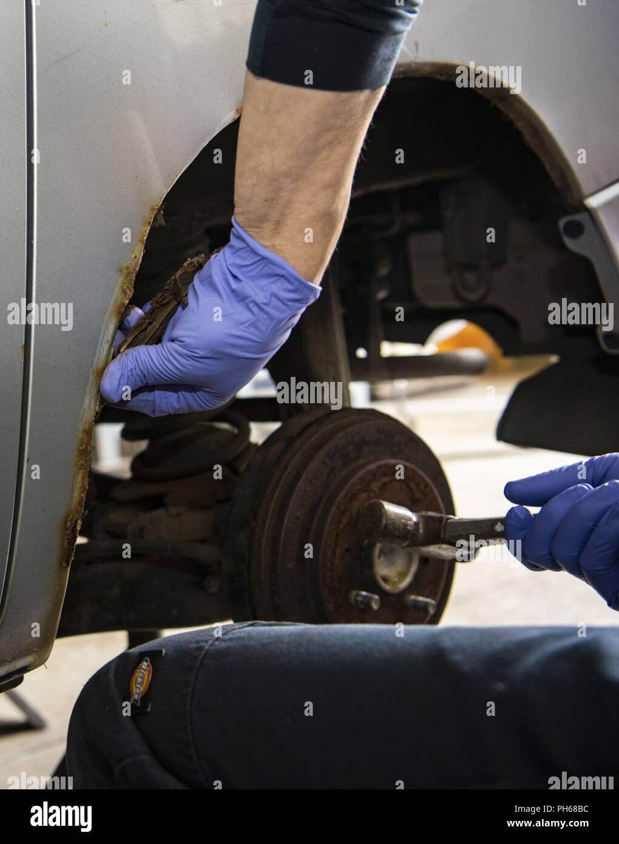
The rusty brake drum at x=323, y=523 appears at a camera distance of 1.43 m.
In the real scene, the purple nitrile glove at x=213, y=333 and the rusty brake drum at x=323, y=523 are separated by 0.35 m, point to point.
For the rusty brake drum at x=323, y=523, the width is 0.26 m.
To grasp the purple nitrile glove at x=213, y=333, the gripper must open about 0.09 m.
